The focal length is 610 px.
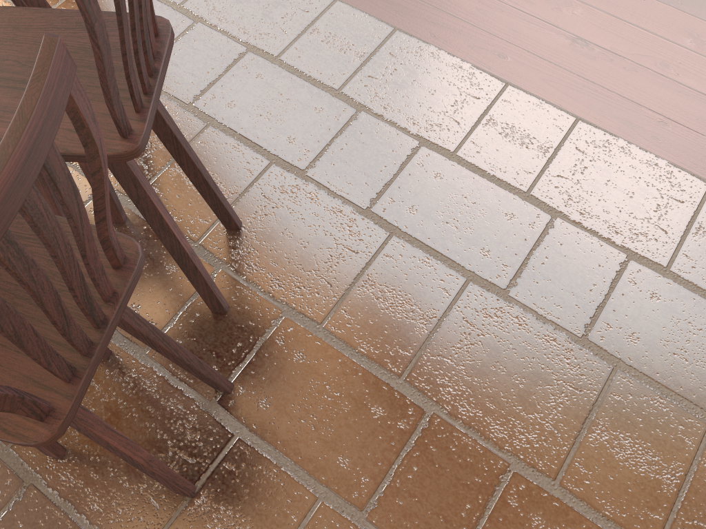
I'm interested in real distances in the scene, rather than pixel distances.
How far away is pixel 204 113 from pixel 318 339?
3.30 ft

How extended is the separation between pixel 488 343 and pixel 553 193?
62cm

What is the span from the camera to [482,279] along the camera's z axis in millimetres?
2002

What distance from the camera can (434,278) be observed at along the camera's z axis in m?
2.00

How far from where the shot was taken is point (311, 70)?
241 centimetres

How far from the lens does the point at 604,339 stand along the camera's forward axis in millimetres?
1912

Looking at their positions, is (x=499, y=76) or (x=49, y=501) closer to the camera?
(x=49, y=501)

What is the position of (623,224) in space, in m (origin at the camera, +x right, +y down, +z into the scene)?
(0.93, -0.14, 2.10)

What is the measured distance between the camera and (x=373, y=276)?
201 centimetres

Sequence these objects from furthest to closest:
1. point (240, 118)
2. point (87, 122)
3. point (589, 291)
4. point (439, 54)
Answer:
point (439, 54), point (240, 118), point (589, 291), point (87, 122)

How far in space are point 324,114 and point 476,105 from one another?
579mm

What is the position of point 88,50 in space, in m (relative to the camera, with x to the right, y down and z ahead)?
(-0.56, -0.45, 1.30)

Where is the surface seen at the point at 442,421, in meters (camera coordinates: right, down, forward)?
(0.26, 0.46, 1.80)

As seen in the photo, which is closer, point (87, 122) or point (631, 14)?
point (87, 122)

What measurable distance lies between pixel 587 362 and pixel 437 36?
1.43 metres

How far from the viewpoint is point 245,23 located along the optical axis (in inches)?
99.4

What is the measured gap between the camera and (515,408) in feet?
5.95

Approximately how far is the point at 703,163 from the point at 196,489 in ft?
6.69

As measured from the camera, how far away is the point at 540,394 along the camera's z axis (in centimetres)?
183

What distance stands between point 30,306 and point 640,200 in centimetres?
193

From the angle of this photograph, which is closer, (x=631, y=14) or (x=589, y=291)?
(x=589, y=291)

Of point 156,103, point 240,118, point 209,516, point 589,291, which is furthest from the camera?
point 240,118

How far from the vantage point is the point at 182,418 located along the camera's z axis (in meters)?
1.80
